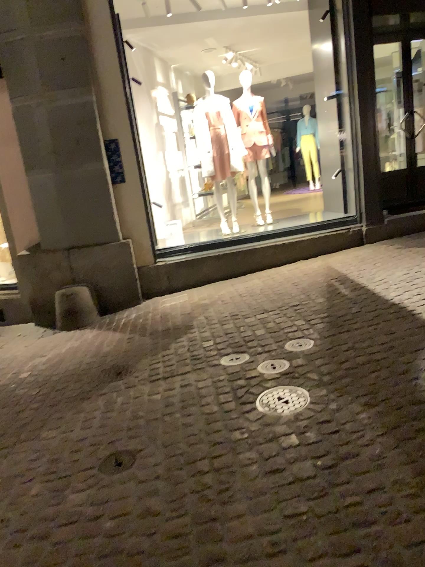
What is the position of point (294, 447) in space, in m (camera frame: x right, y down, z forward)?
(0.38, 0.78, 2.16)

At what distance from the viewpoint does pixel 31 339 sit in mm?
4715

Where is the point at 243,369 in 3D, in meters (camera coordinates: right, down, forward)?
(0.21, 0.61, 3.09)

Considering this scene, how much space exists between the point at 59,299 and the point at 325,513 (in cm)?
382

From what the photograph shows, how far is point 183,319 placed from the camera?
4297 mm

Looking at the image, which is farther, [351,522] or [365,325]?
[365,325]

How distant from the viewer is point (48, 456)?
8.30ft

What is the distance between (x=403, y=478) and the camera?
184 cm

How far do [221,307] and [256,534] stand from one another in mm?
2756

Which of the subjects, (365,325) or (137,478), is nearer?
(137,478)

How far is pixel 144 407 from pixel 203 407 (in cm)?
40

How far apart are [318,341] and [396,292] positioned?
97 cm

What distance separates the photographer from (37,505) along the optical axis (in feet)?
6.99

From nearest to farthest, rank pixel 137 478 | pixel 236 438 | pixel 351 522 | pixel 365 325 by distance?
pixel 351 522, pixel 137 478, pixel 236 438, pixel 365 325

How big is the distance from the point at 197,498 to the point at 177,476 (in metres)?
0.20

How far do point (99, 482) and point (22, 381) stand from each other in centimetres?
181

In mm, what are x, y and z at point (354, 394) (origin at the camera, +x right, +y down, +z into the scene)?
(763, 625, 2510)

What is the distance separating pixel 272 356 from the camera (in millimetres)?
3207

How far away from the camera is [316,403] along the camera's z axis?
8.23ft

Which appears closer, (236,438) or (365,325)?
(236,438)

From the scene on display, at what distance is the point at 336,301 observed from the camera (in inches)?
156

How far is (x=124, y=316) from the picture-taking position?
4.75 m

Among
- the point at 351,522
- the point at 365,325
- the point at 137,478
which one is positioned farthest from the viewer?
the point at 365,325
